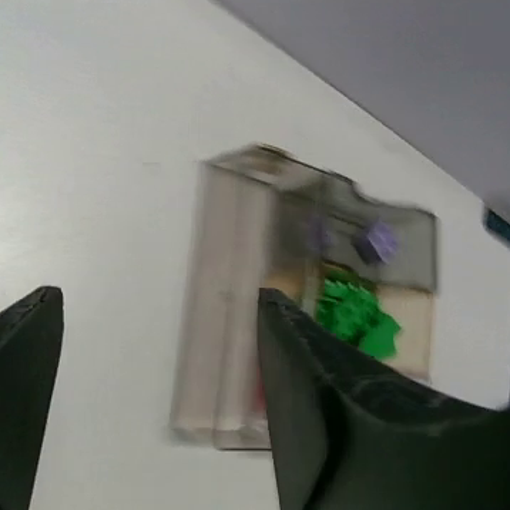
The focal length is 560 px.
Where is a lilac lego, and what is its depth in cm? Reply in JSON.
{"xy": [376, 241], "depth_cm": 55.4}
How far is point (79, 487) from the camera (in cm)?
39.7
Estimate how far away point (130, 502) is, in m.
0.417
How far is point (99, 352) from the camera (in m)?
0.413
